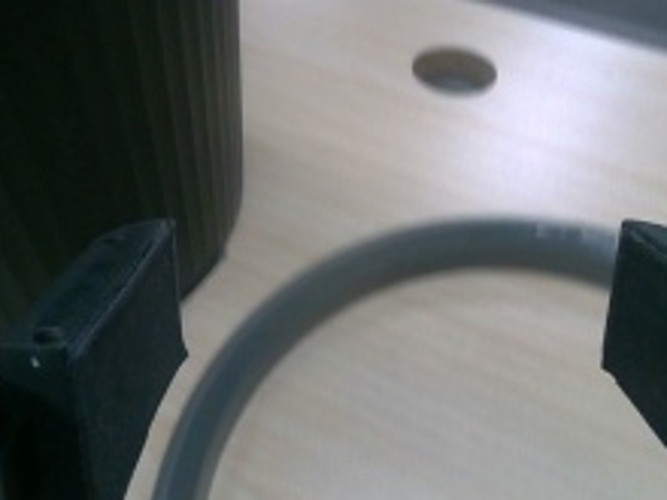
From this vantage point, how far off is the point at [7, 186], in cm? Leave out the unit. 17.9
The point at [565, 492] or the point at [222, 319]: which one is nearer the camera? point at [565, 492]
Which has the larger distance to the camera, the point at [629, 322] or the point at [638, 498]? point at [638, 498]
Given the point at [538, 74] and the point at [86, 7], return the one closer to the camera. point at [86, 7]
